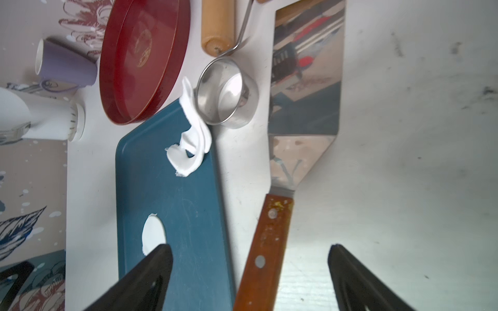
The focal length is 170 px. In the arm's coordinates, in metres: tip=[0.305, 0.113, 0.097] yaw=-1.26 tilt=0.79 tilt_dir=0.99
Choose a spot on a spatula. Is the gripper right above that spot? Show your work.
Spatula: at (278, 205)
Spot straight below the gripper: (274, 237)
Gap right in the picture ≈ -0.001 m
Gap up in the picture ≈ 0.018 m
Picture right, in the arm's axes = (cos(yaw), sin(yaw)) = (cos(-1.26), sin(-1.26)) = (0.306, -0.952)
Picture up, in the arm's axes = (-sin(yaw), cos(yaw)) = (0.952, 0.306)
Move = gap right × picture right + gap up × picture up = -0.001 × (0.306, -0.952) + 0.018 × (0.952, 0.306) = (0.017, 0.006) m
New position = tip + move = (0.305, 0.113) + (0.017, 0.006) = (0.322, 0.119) m
Length of the move = √(0.017² + 0.006²) = 0.018 m
Lined up (within 0.02 m)? 0.018 < 0.02, so yes
